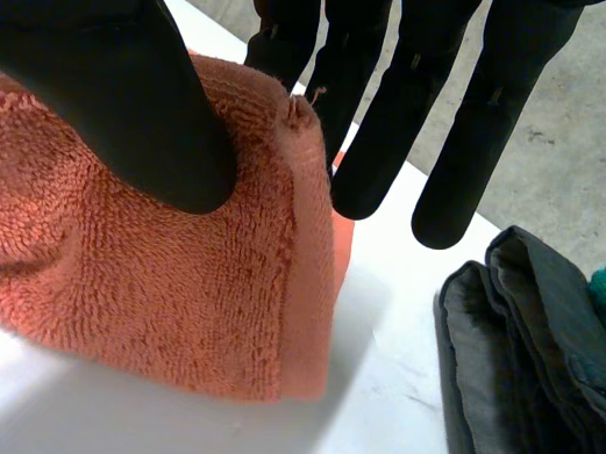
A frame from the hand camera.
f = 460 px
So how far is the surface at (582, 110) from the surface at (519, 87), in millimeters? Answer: Looks like 468 millimeters.
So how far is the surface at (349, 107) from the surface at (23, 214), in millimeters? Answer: Looks like 97 millimeters.
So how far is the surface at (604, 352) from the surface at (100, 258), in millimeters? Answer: Looks like 200 millimeters.
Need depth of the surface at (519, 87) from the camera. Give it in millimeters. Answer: I'd say 113 millimeters.
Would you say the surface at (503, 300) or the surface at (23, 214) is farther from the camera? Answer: That would be the surface at (503, 300).
